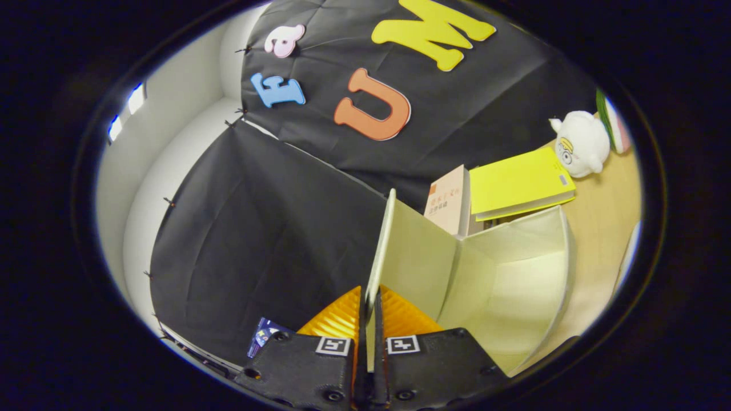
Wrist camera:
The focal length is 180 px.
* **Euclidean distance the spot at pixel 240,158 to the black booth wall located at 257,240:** 0.533 meters
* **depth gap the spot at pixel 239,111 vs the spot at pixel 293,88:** 0.182 meters
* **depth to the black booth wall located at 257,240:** 0.785 meters
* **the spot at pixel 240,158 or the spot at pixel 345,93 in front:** the spot at pixel 345,93
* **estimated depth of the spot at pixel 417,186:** 0.835 meters
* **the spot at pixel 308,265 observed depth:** 0.840 meters
